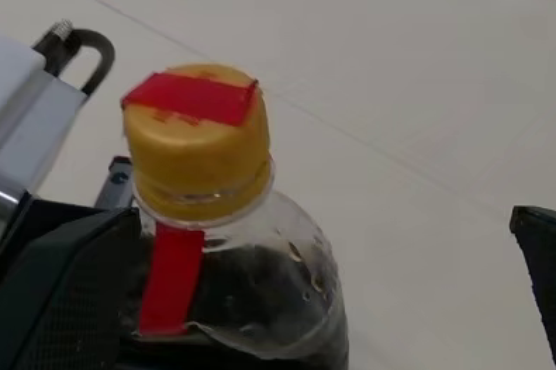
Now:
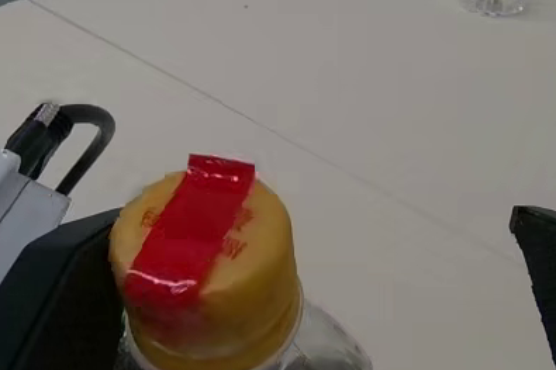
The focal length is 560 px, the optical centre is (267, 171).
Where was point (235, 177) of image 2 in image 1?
moved
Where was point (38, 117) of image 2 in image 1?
[56, 32]
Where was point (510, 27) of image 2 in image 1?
out of view
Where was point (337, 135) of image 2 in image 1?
[327, 95]
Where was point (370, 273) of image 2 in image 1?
[356, 218]
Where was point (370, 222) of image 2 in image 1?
[357, 174]
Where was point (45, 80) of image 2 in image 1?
hidden
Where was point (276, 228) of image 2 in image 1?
moved
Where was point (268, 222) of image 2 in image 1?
moved
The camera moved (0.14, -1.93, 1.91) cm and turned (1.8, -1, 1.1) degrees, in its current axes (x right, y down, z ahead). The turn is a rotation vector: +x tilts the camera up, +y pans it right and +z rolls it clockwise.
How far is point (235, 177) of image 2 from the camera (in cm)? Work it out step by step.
Same point in image 1: it moved, so can't triangulate
Depth ≈ 9.0 cm
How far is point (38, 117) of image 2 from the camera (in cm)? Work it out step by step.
Same point in image 1: (56, 32)
Lens distortion: small
With the camera's turn undone = (56, 32) rotated by (-1.8, 1, -1.1) degrees = (66, 55)
Disparity in y = 55 − 117 = -62 px
Pixels from centre = 55 − 171 = -116 px
Depth = (focal length × move down − pixels from centre × move ahead) ÷ disparity = (560 × (-1.93) − (-116) × 1.91) ÷ (-62) = (-1080.8 − (-221.56)) ÷ (-62) = -859.24 ÷ (-62) = 13.9 cm
